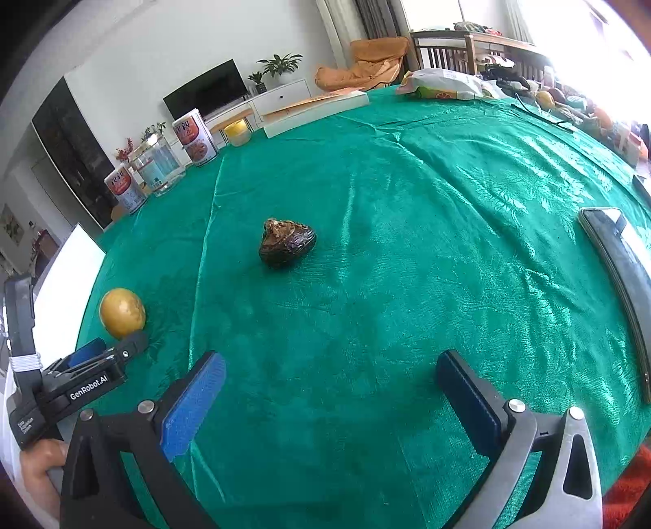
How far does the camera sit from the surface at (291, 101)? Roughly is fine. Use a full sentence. In this image, the depth of the surface at (291, 101) is roughly 2.17 meters.
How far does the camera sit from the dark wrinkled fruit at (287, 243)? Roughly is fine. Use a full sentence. In this image, the depth of the dark wrinkled fruit at (287, 243) is roughly 0.16 meters.
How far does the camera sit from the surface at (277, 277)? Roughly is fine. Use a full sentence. In this image, the depth of the surface at (277, 277) is roughly 0.18 meters.
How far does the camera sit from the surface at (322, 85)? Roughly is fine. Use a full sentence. In this image, the depth of the surface at (322, 85) is roughly 1.49 meters.
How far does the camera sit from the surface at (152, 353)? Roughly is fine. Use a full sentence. In this image, the depth of the surface at (152, 353) is roughly 0.17 meters.
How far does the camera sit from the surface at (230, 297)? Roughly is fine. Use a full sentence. In this image, the depth of the surface at (230, 297) is roughly 0.18 meters.
